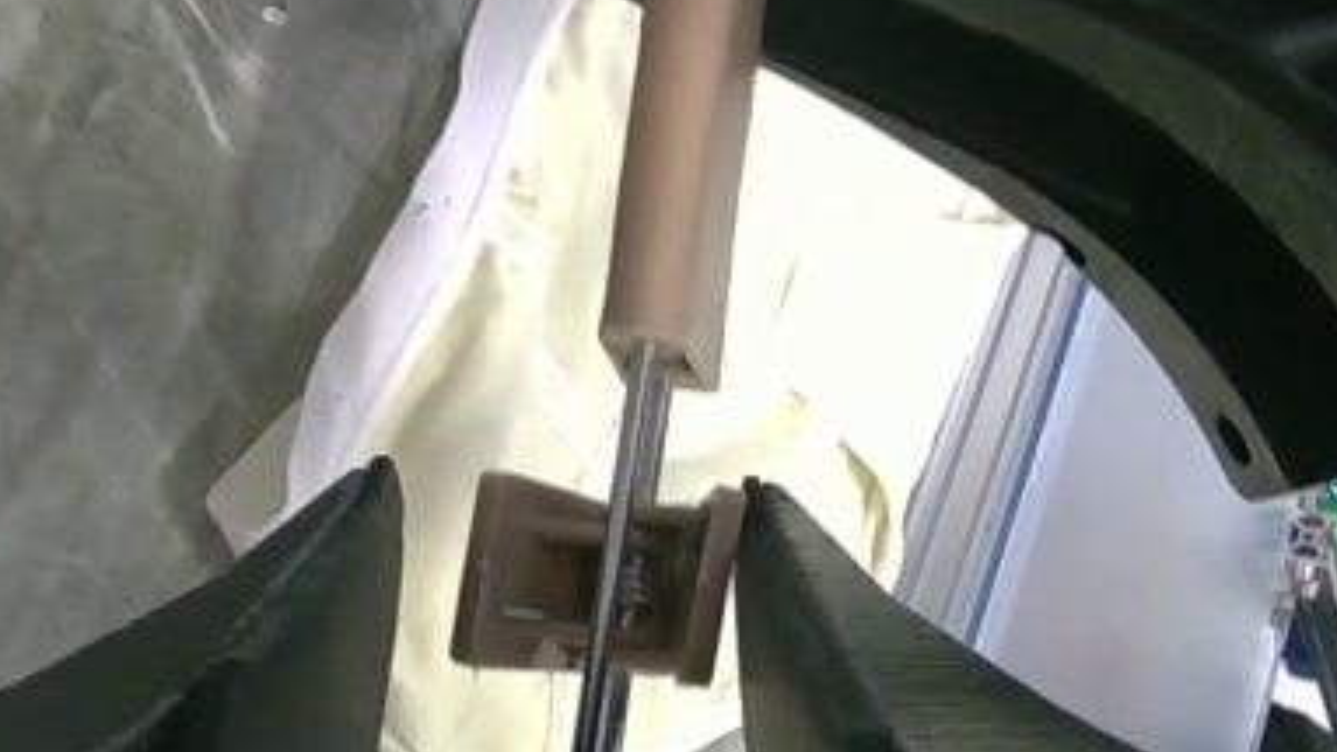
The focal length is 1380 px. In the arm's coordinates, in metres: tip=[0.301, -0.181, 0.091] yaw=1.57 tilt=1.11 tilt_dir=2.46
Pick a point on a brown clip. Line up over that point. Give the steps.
Brown clip: at (537, 536)
Going straight down, the gripper lands at: (556, 504)
Offset right in the image ~ -0.001 m
Offset up in the image ~ -0.004 m
Image right, in the arm's axes = (cos(yaw), sin(yaw)) = (cos(1.57), sin(1.57)) = (0.001, 1.000)
Image up, in the arm's axes = (-sin(yaw), cos(yaw)) = (-1.000, 0.001)
Move = offset right * image right + offset up * image up = -0.001 * (0.001, 1.000) + (-0.004) * (-1.000, 0.001) = (0.004, -0.001) m
Goal = tip + move = (0.301, -0.181) + (0.004, -0.001) = (0.305, -0.182) m
Length of the move = sqrt(0.004**2 + (-0.001)**2) = 0.004 m
Already lined up (within 0.02 m)? 0.004 < 0.02, so yes
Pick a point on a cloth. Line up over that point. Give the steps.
Cloth: at (460, 369)
Going straight down, the gripper lands at: (556, 504)
Offset right in the image ~ 0.052 m (measured in the arm's xy plane; from this camera angle, the point appears left of the landing spot)
Offset up in the image ~ 0.004 m
Image right, in the arm's axes = (cos(yaw), sin(yaw)) = (cos(1.57), sin(1.57)) = (0.001, 1.000)
Image up, in the arm's axes = (-sin(yaw), cos(yaw)) = (-1.000, 0.001)
Move = offset right * image right + offset up * image up = 0.052 * (0.001, 1.000) + 0.004 * (-1.000, 0.001) = (-0.004, 0.052) m
Goal = tip + move = (0.301, -0.181) + (-0.004, 0.052) = (0.297, -0.129) m
Length of the move = sqrt((-0.004)**2 + 0.052**2) = 0.052 m
Already lined up (within 0.02 m)? 0.052 >= 0.02, so no
